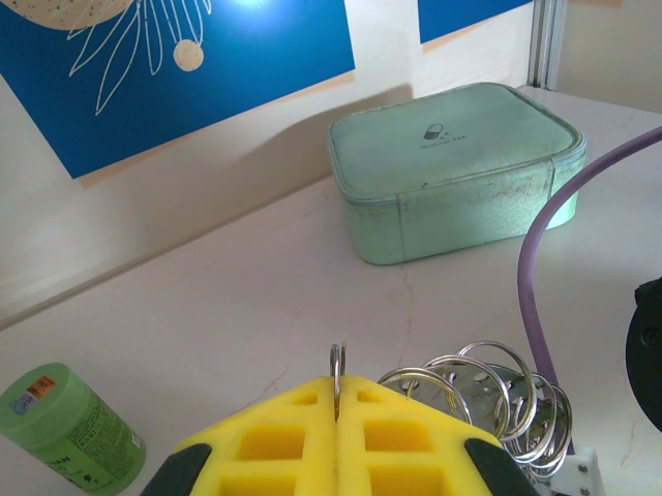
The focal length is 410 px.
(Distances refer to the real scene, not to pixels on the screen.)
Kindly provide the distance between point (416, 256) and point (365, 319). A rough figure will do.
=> 9 centimeters
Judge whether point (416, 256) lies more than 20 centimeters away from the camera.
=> Yes
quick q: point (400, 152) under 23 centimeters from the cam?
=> No
